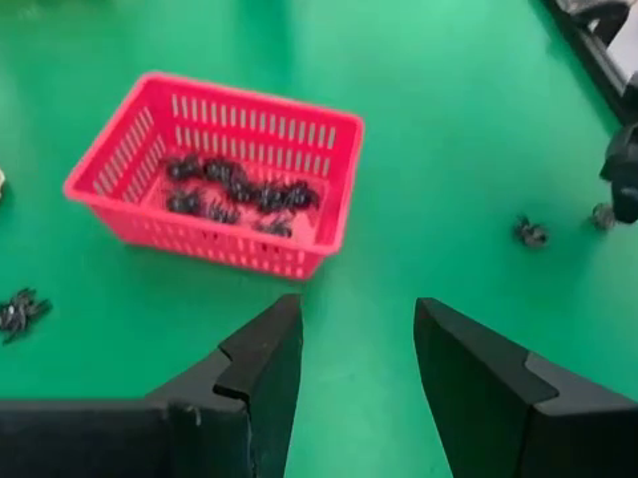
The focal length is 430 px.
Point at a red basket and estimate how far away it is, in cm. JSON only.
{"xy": [293, 140], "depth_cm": 30.8}
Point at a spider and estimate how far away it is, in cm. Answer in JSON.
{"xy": [12, 316], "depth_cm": 24.3}
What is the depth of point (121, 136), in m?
0.269
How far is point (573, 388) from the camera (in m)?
0.061
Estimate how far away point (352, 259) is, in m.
0.297
